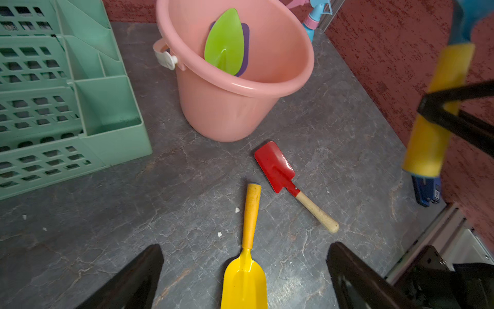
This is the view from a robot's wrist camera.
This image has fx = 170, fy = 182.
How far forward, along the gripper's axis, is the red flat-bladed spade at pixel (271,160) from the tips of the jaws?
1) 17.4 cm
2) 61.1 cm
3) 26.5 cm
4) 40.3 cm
3) 26.5 cm
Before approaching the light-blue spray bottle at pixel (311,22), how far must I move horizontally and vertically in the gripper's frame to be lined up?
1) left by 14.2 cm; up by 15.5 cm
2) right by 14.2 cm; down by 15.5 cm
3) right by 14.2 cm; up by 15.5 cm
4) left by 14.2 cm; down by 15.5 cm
3) right by 14.2 cm; up by 15.5 cm
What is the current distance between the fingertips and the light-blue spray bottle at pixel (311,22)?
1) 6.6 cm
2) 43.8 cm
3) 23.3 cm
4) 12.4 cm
2) 43.8 cm
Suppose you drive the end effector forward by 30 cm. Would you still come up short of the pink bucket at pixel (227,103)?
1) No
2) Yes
1) No
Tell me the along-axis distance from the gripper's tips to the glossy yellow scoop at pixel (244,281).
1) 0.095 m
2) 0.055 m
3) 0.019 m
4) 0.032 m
1) 0.095 m
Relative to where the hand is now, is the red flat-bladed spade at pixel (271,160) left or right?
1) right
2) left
1) right
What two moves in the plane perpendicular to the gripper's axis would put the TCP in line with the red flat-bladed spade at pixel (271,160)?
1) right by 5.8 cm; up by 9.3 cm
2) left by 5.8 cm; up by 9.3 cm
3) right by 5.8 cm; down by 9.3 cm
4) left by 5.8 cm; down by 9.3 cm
3) right by 5.8 cm; down by 9.3 cm
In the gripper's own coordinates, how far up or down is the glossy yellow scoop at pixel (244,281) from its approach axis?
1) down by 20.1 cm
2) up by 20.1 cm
1) down by 20.1 cm
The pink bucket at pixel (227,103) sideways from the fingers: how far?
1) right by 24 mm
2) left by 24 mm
2) left by 24 mm
